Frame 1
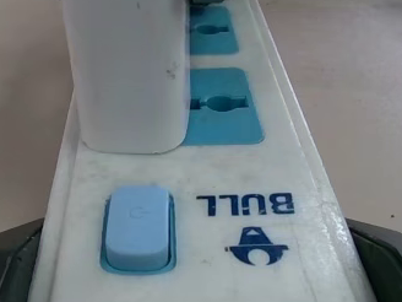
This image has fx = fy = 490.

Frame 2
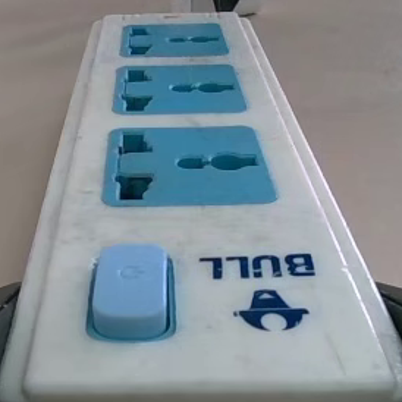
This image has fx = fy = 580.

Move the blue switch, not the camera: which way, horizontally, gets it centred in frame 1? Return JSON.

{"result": "right"}

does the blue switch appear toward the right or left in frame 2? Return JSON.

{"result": "left"}

